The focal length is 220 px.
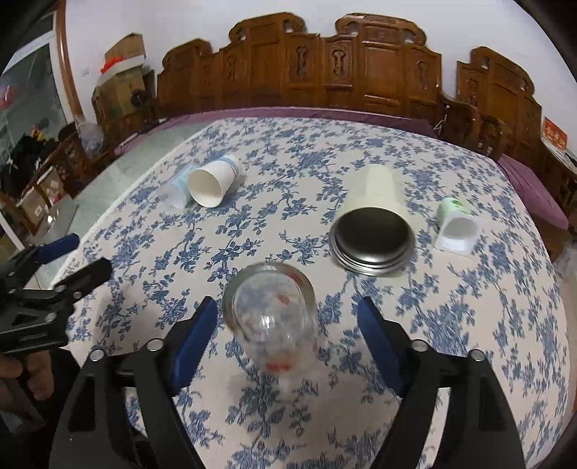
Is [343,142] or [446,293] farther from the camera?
[343,142]

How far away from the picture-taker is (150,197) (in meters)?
0.40

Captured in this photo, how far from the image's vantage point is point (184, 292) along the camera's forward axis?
0.24 m

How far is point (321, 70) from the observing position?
38.67 inches

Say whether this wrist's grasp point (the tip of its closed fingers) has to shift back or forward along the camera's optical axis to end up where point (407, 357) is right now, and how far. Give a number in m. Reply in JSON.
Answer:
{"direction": "back", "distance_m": 0.065}

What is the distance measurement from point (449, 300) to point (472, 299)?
40 mm

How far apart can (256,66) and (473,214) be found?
4.697 ft

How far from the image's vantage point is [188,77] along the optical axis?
4.039 ft

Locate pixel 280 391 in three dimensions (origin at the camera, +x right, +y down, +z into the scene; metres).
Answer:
(-0.006, 0.132, 0.167)

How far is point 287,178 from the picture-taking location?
0.39 meters

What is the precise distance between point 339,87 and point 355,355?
1311mm

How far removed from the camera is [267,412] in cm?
15.4

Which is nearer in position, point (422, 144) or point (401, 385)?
point (401, 385)

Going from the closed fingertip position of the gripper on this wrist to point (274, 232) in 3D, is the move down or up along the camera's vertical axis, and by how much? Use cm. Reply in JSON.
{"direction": "up", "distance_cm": 5.1}

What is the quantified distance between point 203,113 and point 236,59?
0.46 metres

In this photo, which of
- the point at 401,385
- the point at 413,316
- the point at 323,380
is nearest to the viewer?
the point at 401,385

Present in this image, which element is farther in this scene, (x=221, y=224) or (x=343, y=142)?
(x=343, y=142)

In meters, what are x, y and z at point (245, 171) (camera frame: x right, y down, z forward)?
(-0.082, -0.141, 0.415)

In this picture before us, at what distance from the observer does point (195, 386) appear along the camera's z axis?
0.556 ft

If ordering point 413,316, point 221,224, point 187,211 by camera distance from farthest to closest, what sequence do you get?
point 187,211, point 221,224, point 413,316

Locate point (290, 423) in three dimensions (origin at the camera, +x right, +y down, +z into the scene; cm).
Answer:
(0.3, 15.5, 14.5)

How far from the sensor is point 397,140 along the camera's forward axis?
492 mm

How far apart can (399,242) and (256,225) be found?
19.1cm

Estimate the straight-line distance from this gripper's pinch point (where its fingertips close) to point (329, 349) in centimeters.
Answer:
9.6

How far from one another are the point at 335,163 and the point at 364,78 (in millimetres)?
975

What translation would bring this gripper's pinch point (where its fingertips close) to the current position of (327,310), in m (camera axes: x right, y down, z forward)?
(0.041, 0.032, 0.089)

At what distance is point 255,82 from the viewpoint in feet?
3.76
